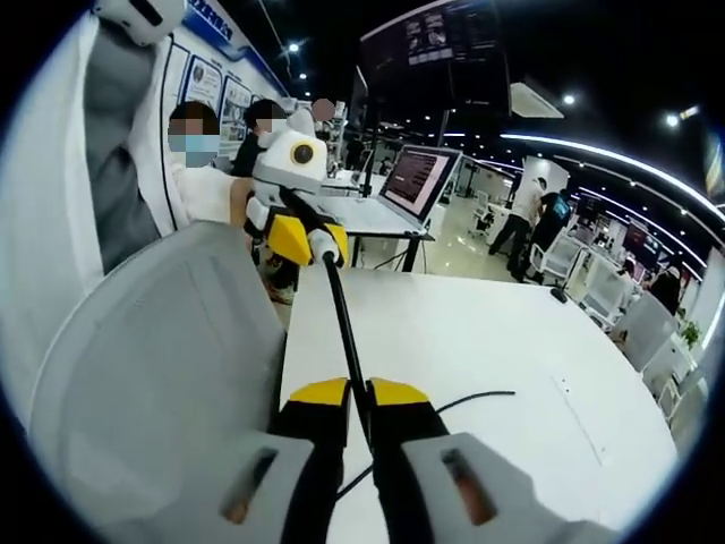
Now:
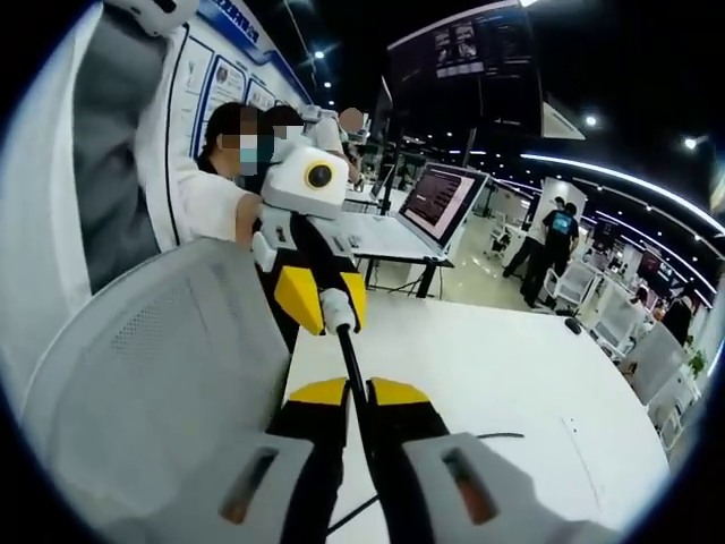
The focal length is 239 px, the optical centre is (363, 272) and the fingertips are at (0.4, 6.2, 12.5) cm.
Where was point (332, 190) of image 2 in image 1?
[314, 167]
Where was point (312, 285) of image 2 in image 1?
[300, 228]
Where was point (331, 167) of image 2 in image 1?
[312, 146]
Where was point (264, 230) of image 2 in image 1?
[257, 196]
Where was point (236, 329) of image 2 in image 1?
[232, 307]
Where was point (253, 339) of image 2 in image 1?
[249, 316]
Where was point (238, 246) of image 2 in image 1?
[232, 228]
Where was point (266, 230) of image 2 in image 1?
[259, 196]
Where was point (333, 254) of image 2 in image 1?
[317, 213]
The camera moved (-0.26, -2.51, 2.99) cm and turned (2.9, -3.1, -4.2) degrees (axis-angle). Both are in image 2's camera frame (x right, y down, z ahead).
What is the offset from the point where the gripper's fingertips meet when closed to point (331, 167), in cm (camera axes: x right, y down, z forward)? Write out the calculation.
Match in image 1: (312, 146)
Lens distortion: too large to triangulate
Depth by eye ≈ 20.0 cm
Right of the camera ≈ -2.9 cm
Down from the camera ≈ -9.5 cm
From the fingertips = (right, down, depth) − fingertips = (-2.9, -9.5, 20.0) − (0.4, 6.2, 12.5) = (-3.3, -15.7, 7.5) cm
Between the fingers? no
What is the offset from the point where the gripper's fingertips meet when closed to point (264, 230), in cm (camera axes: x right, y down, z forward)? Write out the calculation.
Match in image 1: (257, 196)
Lens distortion: too large to triangulate
Depth by eye ≈ 17.0 cm
Right of the camera ≈ -7.6 cm
Down from the camera ≈ -3.2 cm
From the fingertips = (right, down, depth) − fingertips = (-7.6, -3.2, 17.0) − (0.4, 6.2, 12.5) = (-8.0, -9.4, 4.5) cm
Between the fingers? no
